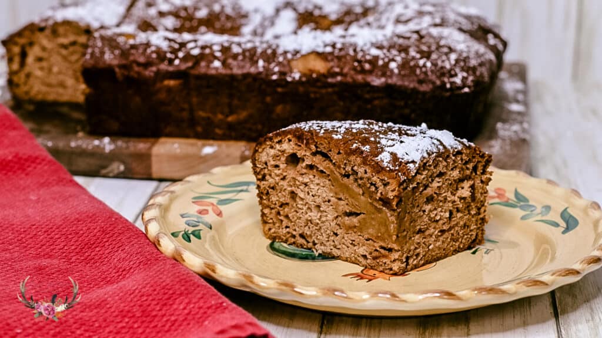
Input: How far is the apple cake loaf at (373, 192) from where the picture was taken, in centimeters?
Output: About 50.9 centimeters.
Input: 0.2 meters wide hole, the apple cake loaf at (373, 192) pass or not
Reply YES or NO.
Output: YES
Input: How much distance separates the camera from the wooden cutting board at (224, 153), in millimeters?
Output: Maybe 691 millimeters.
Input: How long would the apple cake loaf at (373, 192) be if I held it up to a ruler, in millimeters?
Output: It's 100 millimeters long.
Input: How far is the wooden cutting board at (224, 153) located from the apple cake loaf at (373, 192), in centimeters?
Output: Around 19.7 centimeters, point to point.
